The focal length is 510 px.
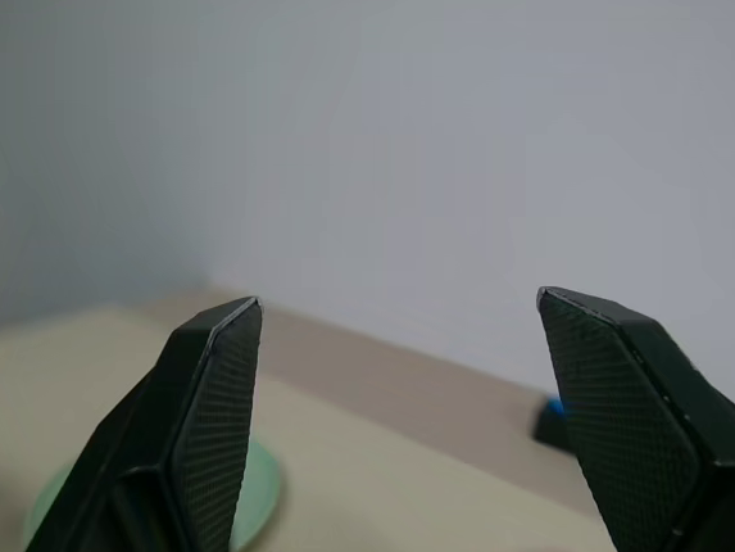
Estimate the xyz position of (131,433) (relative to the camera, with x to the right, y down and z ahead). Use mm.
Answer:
(-28, 19, 60)

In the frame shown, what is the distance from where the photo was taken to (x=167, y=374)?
0.221 feet

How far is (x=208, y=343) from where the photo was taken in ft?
0.239

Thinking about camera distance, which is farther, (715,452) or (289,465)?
(289,465)

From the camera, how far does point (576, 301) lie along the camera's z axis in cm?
8.9

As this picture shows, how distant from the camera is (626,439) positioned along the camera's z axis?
7.2 centimetres

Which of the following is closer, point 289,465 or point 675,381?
point 675,381

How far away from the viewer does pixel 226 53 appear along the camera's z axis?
79.3cm

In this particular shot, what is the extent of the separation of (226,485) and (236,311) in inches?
1.11

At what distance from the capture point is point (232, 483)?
80mm

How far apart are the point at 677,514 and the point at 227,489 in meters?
0.061

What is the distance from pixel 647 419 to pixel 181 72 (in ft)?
3.031

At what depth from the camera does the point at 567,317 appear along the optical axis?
3.62 inches

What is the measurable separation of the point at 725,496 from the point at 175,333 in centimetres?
7.4

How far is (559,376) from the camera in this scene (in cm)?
9.7

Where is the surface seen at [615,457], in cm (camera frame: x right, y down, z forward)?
(3.7, 2.7, 7.5)

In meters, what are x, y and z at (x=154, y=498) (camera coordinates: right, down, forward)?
(-0.025, 0.026, 0.058)

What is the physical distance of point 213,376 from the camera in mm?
71

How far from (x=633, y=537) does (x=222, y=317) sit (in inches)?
2.70
